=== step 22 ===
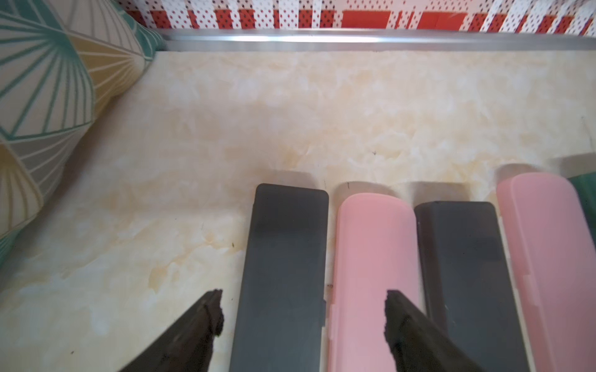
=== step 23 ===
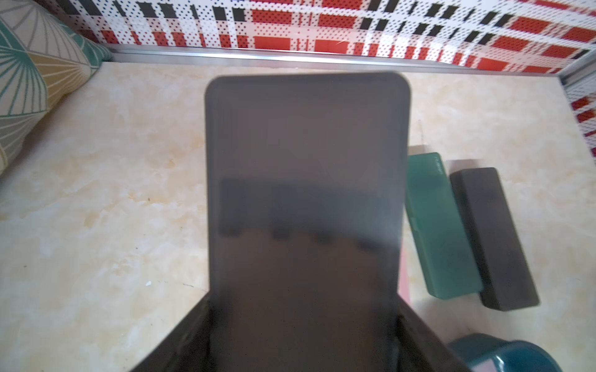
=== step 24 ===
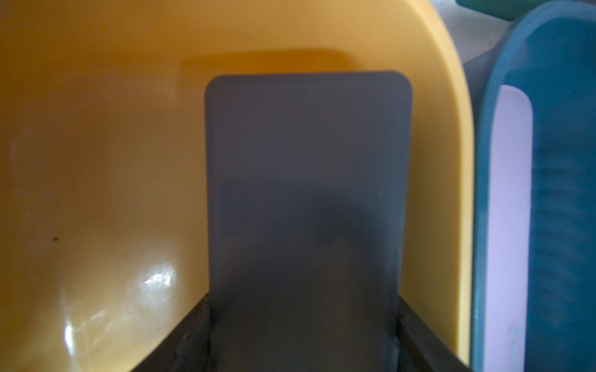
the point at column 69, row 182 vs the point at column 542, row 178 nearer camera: The point at column 69, row 182.
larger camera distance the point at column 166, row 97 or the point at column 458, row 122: The point at column 166, row 97.
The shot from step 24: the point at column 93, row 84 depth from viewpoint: 86 mm.
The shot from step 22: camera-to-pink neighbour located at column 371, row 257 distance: 189 mm.
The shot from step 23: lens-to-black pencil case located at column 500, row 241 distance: 309 mm.
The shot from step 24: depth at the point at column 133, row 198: 93 mm.
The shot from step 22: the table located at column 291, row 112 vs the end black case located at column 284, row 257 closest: The end black case.
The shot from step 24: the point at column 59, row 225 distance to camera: 86 mm.
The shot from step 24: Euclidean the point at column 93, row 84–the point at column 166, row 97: 26 mm.
